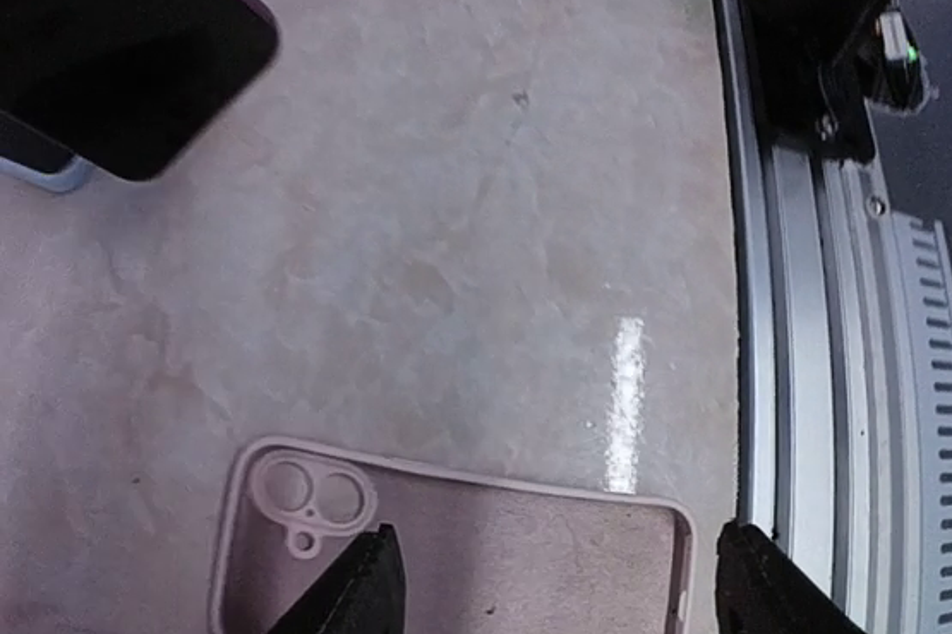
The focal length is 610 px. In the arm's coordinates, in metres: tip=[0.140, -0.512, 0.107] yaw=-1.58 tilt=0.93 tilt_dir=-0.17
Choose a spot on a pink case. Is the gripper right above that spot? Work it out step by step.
Pink case: at (527, 574)
Where the gripper would land: (495, 549)
Offset right in the image: about 0.011 m
Offset up in the image: about -0.009 m
Image right, in the arm's axes = (cos(yaw), sin(yaw)) = (cos(-1.58), sin(-1.58)) = (-0.009, -1.000)
Image up, in the arm's axes = (-sin(yaw), cos(yaw)) = (1.000, -0.009)
Move = offset right * image right + offset up * image up = 0.011 * (-0.009, -1.000) + (-0.009) * (1.000, -0.009) = (-0.009, -0.011) m
Goal = tip + move = (0.140, -0.512) + (-0.009, -0.011) = (0.131, -0.523) m
Distance to move = sqrt((-0.009)^2 + (-0.011)^2) = 0.014 m
Lined up (within 0.02 m)? 0.014 < 0.02, so yes
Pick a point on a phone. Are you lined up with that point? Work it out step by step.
Phone: at (131, 40)
Where the gripper would land: (495, 549)
Offset right in the image: about -0.108 m
Offset up in the image: about 0.109 m
Image right, in the arm's axes = (cos(yaw), sin(yaw)) = (cos(-1.58), sin(-1.58)) = (-0.009, -1.000)
Image up, in the arm's axes = (-sin(yaw), cos(yaw)) = (1.000, -0.009)
Move = offset right * image right + offset up * image up = -0.108 * (-0.009, -1.000) + 0.109 * (1.000, -0.009) = (0.110, 0.107) m
Goal = tip + move = (0.140, -0.512) + (0.110, 0.107) = (0.250, -0.405) m
Distance to move = sqrt(0.110^2 + 0.107^2) = 0.153 m
Lined up (within 0.02 m)? 0.153 >= 0.02, so no
